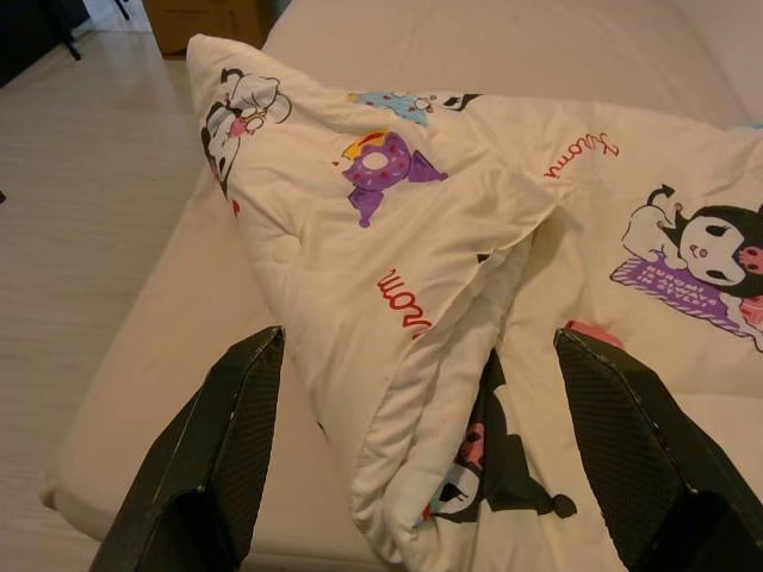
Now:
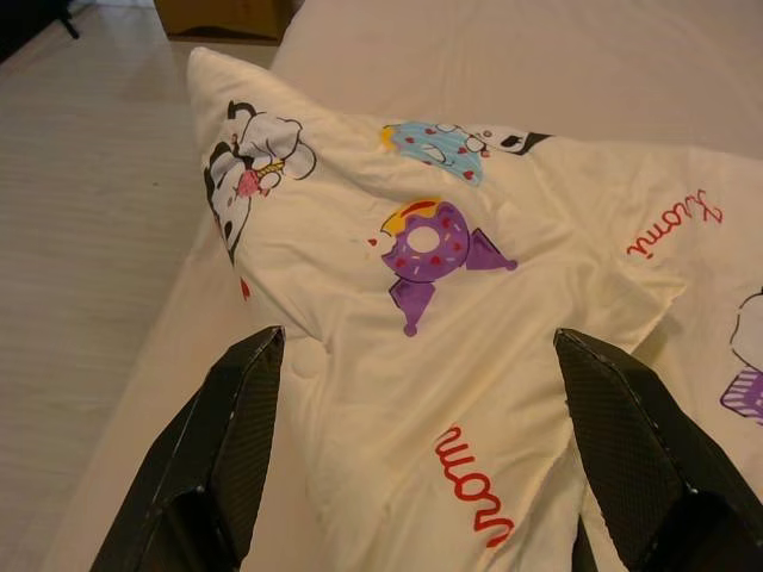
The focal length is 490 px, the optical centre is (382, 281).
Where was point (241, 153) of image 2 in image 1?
[232, 106]
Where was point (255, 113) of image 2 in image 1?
[243, 75]
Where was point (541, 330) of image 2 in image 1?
[459, 209]
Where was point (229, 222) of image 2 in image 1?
[223, 158]
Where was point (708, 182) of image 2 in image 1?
[610, 128]
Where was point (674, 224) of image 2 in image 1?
[576, 153]
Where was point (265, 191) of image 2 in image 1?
[251, 131]
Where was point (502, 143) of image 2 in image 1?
[444, 103]
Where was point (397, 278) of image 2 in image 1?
[354, 187]
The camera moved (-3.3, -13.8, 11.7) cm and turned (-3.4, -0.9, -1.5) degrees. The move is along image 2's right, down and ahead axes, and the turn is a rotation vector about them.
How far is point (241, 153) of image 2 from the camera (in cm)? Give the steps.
Match in image 1: (232, 106)
Lens distortion: small
With the camera's turn undone = (232, 106) rotated by (3.4, 0.9, 1.5) degrees = (242, 69)
Parallax in y = 69 - 153 = -84 px
Pixels from centre = 69 - 281 = -212 px
Depth = (focal length * move down - pixels from centre * move ahead) / parallax = (490 * (-13.8) - (-212) * 11.7) / (-84) = (-6762 - (-2480.4)) / (-84) = -4281.6 / (-84) = 51.0 cm
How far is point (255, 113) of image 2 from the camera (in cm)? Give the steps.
Match in image 1: (243, 75)
Lens distortion: small
With the camera's turn undone = (243, 75) rotated by (3.4, 0.9, 1.5) degrees = (254, 37)
Parallax in y = 37 - 113 = -76 px
Pixels from centre = 37 - 281 = -244 px
Depth = (focal length * move down - pixels from centre * move ahead) / parallax = (490 * (-13.8) - (-244) * 11.7) / (-76) = (-6762 - (-2854.8)) / (-76) = -3907.2 / (-76) = 51.4 cm
